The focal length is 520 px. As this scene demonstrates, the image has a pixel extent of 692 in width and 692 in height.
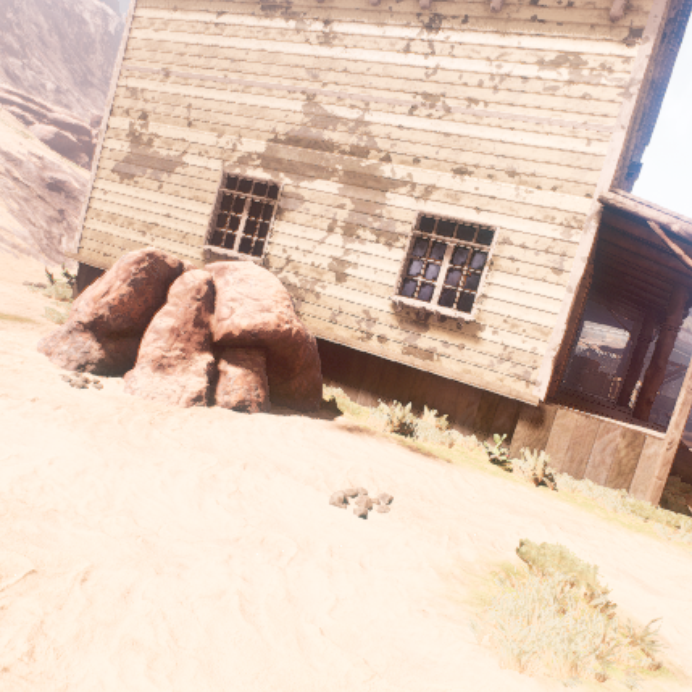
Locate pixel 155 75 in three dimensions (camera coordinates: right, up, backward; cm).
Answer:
(-378, 544, -1088)

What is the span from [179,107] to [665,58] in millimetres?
10207

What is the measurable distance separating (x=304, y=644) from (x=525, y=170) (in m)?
7.30

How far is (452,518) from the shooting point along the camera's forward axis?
14.6 feet

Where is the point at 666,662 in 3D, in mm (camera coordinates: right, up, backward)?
(1972, -1943, -2971)

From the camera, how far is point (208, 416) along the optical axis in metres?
5.69

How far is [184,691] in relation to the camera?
1.96 meters

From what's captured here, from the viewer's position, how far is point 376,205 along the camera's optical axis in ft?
28.6

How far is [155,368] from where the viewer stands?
6.12 metres

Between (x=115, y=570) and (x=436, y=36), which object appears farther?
(x=436, y=36)

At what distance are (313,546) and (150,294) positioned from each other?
434 centimetres

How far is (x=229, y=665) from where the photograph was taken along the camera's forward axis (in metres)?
2.15

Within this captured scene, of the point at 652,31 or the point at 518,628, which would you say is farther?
the point at 652,31

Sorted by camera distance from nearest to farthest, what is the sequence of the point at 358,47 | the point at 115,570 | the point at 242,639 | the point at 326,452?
the point at 242,639
the point at 115,570
the point at 326,452
the point at 358,47

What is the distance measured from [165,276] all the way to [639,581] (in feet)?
20.2

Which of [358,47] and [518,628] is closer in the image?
[518,628]

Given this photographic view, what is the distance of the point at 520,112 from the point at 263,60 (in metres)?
4.92

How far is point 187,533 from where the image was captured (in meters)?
3.13

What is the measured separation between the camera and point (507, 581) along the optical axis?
3462 mm

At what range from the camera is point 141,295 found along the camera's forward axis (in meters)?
6.48

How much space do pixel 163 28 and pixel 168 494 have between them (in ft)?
34.8

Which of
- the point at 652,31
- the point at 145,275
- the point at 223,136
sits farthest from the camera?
the point at 223,136

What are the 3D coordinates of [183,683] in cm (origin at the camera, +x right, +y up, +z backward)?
(-61, -129, -199)
